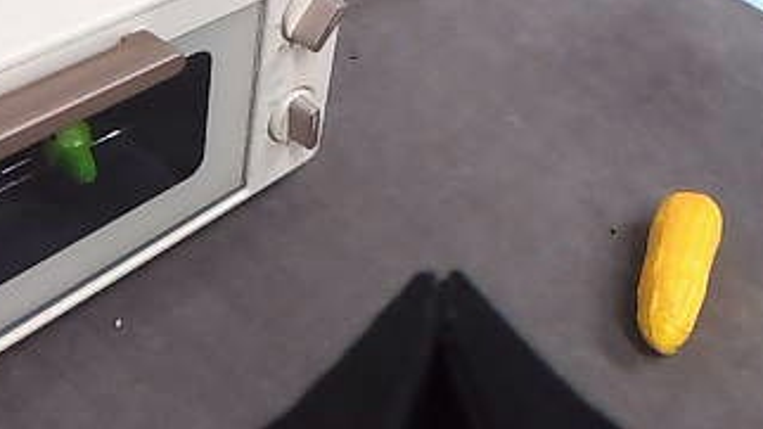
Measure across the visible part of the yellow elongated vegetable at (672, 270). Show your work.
Real size ≈ 4.0 cm
Edge pixels: (643, 263), (708, 279)
Size in pixels = sqrt((708 - 643)^2 + (279 - 263)^2) = 67 px
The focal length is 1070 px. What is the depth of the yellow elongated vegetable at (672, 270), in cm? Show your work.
Distance from the camera = focal length * real size / size in pixels = 1070 * 4.0 / 67 = 63.9 cm
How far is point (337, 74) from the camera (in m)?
0.829
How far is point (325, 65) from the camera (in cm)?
64.9
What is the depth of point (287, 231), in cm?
68.7
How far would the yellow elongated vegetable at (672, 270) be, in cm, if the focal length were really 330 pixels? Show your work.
Distance from the camera = focal length * real size / size in pixels = 330 * 4.0 / 67 = 19.7 cm
